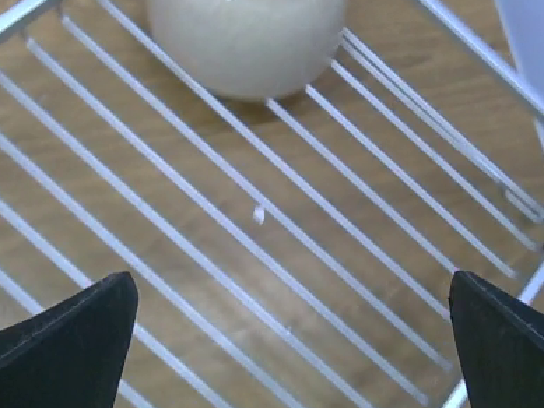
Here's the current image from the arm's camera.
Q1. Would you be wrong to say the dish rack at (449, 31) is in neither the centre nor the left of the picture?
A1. no

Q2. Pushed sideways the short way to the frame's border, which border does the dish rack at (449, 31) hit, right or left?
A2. right

